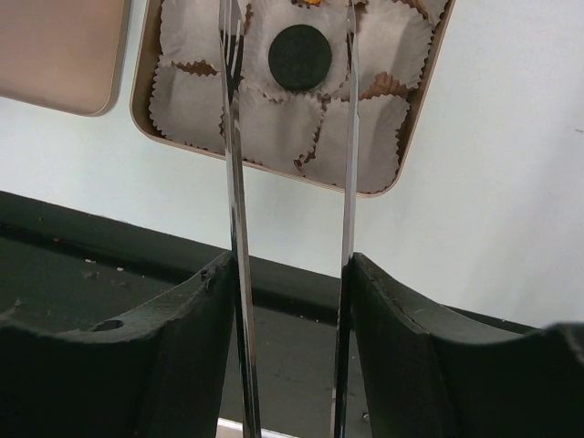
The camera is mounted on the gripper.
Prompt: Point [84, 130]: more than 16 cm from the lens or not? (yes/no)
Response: yes

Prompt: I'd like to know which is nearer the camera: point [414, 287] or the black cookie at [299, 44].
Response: The black cookie at [299, 44] is closest.

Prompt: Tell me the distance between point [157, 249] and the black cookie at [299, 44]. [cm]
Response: Estimated: 20.4 cm.

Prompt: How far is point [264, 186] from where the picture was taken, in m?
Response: 0.293 m or so.

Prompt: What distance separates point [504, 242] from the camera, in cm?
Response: 28.9 cm or so.

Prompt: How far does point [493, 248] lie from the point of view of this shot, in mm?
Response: 290 mm from the camera.

